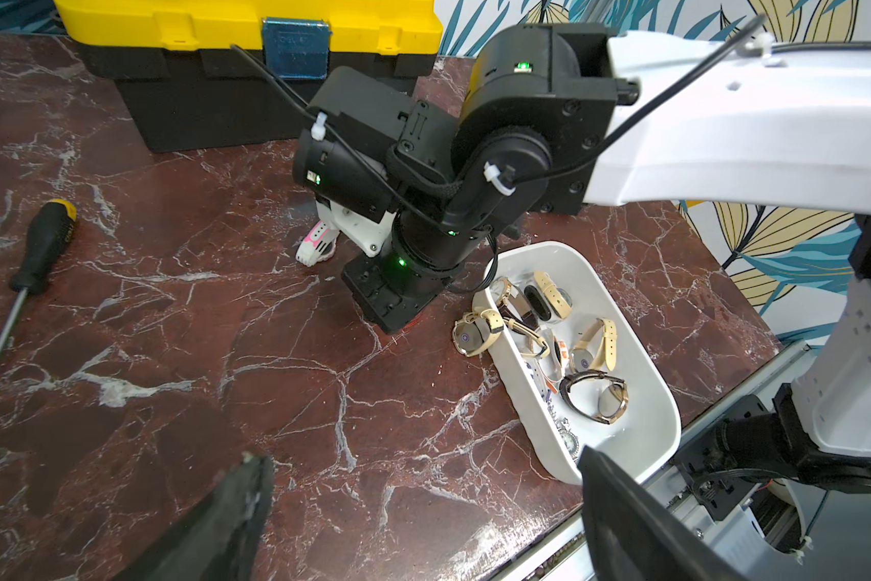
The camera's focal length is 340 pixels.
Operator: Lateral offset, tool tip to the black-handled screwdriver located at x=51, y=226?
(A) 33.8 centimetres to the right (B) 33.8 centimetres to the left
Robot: (B)
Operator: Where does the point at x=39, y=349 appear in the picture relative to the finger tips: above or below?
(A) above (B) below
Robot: (A)
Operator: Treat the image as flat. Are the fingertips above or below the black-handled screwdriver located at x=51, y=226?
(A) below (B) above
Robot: (A)
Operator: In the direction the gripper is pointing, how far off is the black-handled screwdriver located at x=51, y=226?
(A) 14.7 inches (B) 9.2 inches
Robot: (B)
